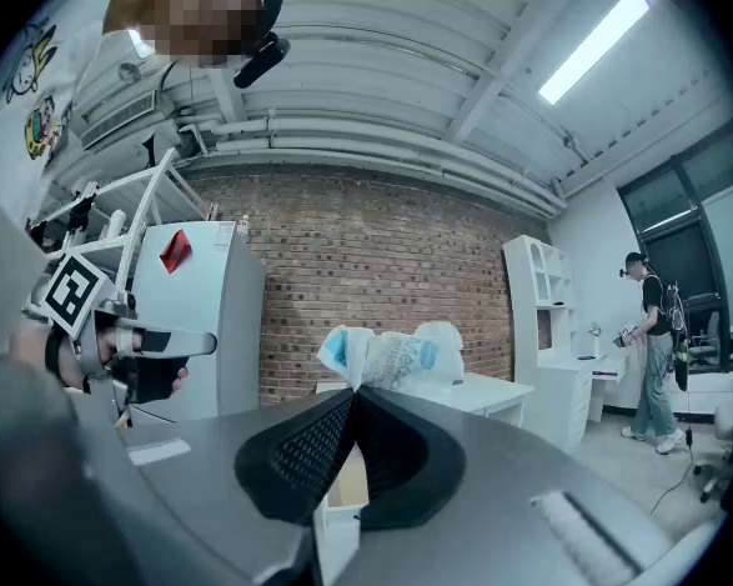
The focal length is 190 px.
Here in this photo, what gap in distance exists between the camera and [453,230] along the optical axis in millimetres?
1682

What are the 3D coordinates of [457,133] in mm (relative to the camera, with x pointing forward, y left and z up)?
(1303, -818, 1414)

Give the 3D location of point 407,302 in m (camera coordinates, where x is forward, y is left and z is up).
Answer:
(1.435, -0.317, -0.076)

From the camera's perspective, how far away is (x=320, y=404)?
87 mm

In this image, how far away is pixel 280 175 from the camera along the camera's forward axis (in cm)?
143.5

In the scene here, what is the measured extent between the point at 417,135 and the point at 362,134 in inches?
17.16

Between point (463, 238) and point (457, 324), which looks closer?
point (457, 324)

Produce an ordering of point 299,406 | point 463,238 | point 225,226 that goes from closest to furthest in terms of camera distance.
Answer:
point 299,406
point 225,226
point 463,238

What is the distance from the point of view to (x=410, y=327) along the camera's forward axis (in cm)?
140.2

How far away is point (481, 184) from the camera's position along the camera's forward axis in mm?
1704

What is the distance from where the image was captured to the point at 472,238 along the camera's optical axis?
172.0 centimetres

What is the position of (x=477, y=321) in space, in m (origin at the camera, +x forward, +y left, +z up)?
(1.555, -0.998, -0.252)

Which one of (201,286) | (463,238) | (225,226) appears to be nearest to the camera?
(201,286)

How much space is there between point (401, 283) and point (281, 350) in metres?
1.01

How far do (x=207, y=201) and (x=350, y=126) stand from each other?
1.36 m

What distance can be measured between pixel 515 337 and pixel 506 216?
56.50 inches

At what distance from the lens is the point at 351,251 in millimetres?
1417

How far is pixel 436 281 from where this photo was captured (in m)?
1.53

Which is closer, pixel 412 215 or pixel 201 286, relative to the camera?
pixel 201 286

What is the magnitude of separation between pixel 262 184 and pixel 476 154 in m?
1.90

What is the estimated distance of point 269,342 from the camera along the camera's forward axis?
1173 mm

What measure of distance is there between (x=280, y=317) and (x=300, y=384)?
0.48 m

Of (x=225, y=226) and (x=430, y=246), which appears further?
(x=430, y=246)
